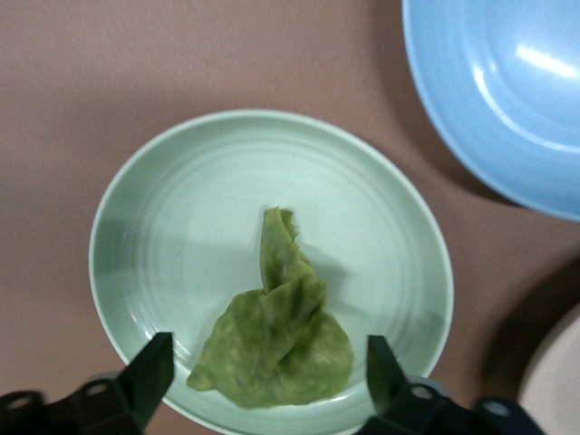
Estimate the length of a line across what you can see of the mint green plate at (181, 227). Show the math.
Real span ≈ 18.6 cm
Edge pixels: (90, 272), (451, 272)
Apparent span = 451 - 90 = 361 px
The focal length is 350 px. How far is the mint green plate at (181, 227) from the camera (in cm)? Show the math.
Distance = focal length × real span / apparent span = 350 × 18.6 / 361 = 18.0 cm
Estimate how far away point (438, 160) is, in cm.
17.2
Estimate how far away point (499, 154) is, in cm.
15.0
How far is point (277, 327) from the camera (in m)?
0.174
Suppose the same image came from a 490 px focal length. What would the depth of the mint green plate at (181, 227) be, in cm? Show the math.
Distance = focal length × real span / apparent span = 490 × 18.6 / 361 = 25.2 cm
